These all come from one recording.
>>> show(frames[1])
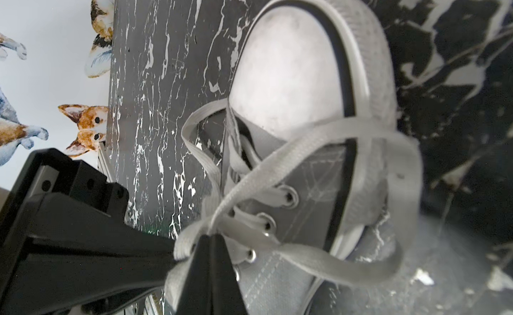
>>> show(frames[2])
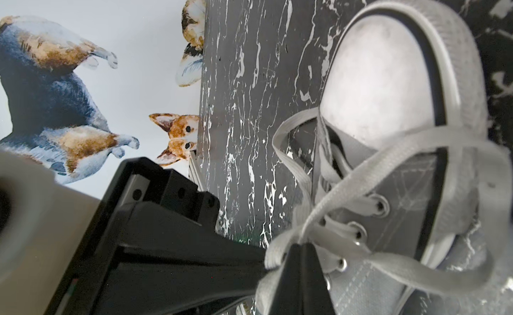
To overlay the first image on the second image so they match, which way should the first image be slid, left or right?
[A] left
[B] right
B

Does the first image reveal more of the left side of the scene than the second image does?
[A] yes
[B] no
B

